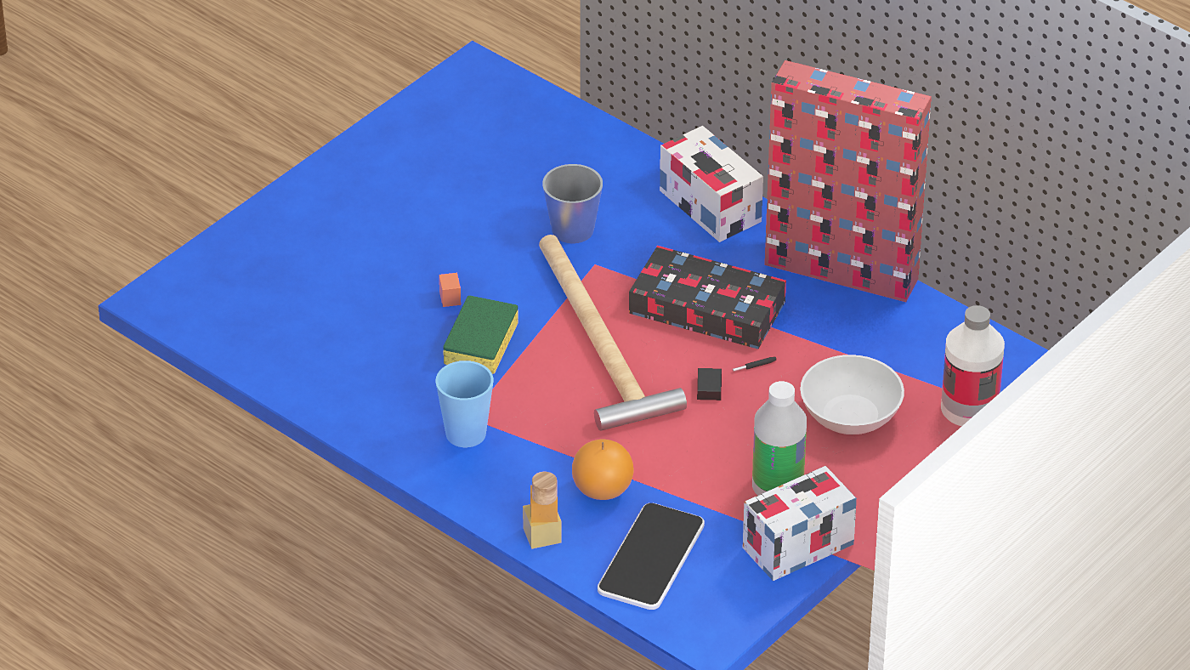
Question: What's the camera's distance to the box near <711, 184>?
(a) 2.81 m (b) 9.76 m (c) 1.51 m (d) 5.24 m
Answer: d

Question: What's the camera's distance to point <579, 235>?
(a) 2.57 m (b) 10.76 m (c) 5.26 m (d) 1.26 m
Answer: c

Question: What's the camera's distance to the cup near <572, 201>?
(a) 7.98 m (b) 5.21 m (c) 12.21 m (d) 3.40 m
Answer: b

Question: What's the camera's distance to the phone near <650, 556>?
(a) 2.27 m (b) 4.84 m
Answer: b

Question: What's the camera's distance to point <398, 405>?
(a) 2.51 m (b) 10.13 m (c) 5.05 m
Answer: c

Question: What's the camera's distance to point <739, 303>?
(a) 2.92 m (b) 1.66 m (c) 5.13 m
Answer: c

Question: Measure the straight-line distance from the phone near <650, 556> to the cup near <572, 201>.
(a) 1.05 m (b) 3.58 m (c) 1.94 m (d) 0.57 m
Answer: d

